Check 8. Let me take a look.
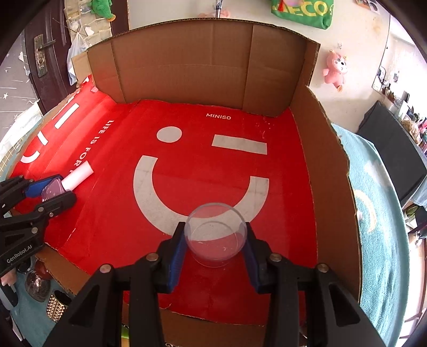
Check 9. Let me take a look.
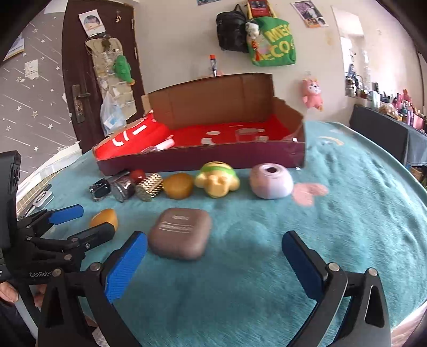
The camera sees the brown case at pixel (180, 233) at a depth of 12cm.
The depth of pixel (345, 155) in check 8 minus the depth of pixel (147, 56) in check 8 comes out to -9cm.
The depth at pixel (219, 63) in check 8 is 17cm.
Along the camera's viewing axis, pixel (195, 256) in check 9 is 11cm out.
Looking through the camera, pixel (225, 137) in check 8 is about 19cm away.
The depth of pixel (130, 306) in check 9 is 8cm.
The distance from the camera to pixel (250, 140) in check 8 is 19cm.
